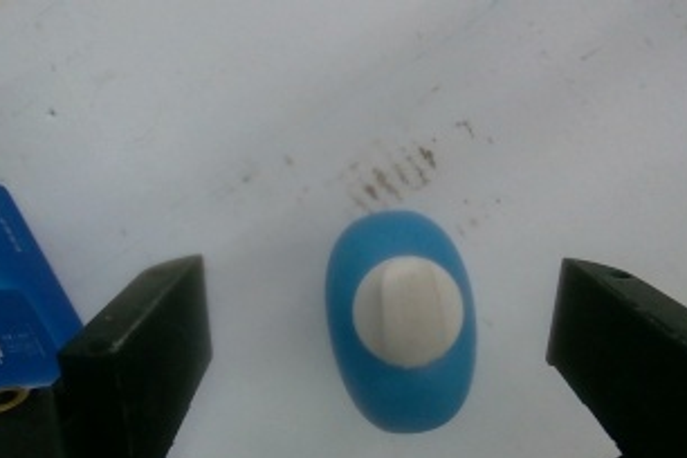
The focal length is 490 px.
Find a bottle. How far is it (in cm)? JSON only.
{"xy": [402, 322], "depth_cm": 13.5}
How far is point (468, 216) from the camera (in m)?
0.330
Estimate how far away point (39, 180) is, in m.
0.344
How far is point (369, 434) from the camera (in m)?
0.330
